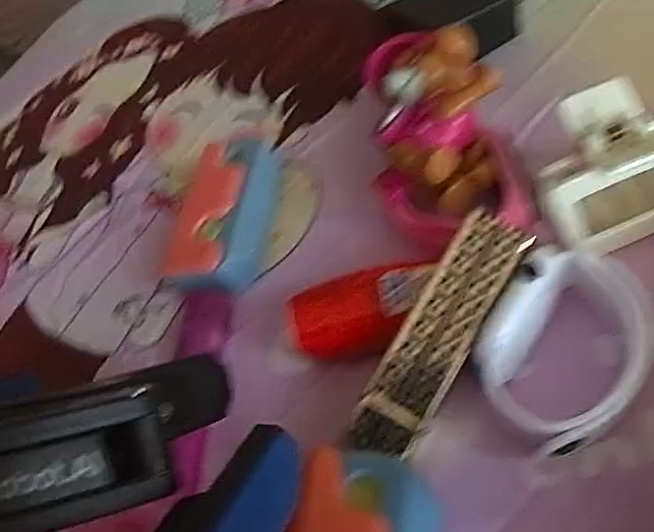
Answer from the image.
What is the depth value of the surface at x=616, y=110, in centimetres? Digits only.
17.1
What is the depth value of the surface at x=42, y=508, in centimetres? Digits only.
9.8
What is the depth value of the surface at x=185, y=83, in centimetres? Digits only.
34.2
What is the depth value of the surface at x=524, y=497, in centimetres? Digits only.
16.0
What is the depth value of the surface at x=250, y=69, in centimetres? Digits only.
32.6
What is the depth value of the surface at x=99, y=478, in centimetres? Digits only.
10.5
